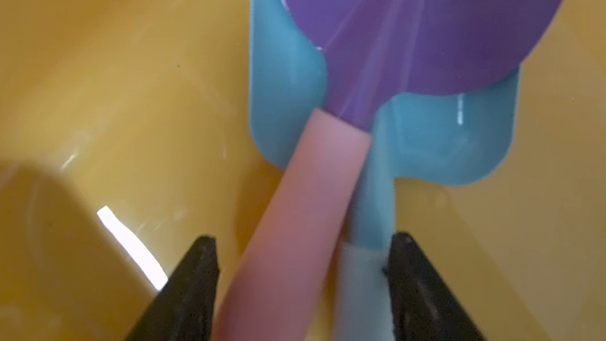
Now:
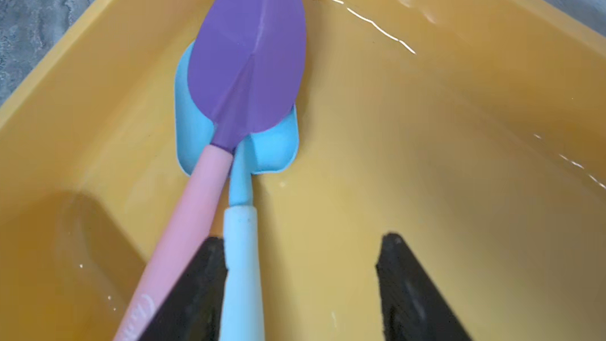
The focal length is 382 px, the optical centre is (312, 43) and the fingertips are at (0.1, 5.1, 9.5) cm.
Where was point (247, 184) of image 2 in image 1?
[389, 199]
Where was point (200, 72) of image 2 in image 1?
out of view
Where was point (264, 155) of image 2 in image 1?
[422, 142]
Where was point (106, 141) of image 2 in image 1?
[86, 68]
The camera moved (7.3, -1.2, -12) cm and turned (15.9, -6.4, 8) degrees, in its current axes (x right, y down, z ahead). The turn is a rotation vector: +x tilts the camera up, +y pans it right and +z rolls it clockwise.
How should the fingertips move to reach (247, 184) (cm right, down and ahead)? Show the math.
Same point in image 1: (389, 199)
Lens distortion: small
With the camera's turn undone = (389, 199) rotated by (-15.9, 6.4, -8) degrees = (487, 332)
Disparity in x = 487 - 247 = 240 px
Pixels from centre = 487 - 312 = 175 px
Depth = (focal length * move right - pixels from centre * move ahead) / disparity = (382 * 7.3 - 175 * (-12)) / 240 = (2788.6 - (-2100)) / 240 = 4888.6 / 240 = 20.4 cm
Right of the camera ≈ -3.5 cm
Down from the camera ≈ 7.0 cm
From the fingertips = (right, down, depth) - fingertips = (-3.5, 7.0, 20.4) - (0.1, 5.1, 9.5) = (-3.6, 1.9, 10.9) cm
Between the fingers? no
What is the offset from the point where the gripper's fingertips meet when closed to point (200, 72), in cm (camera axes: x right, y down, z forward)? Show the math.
Same point in image 1: out of view, so can't triangulate
Depth ≈ 20.7 cm
Right of the camera = (x - centre x) * depth / focal length = (200 - 312) * 20.7 / 382 = -6.1 cm
Down from the camera = (y - centre y) * depth / focal length = (72 - 43) * 20.7 / 382 = 1.6 cm
From the fingertips = (right, down, depth) - fingertips = (-6.1, 1.6, 20.7) - (0.1, 5.1, 9.5) = (-6.2, -3.5, 11.2) cm
Between the fingers? no
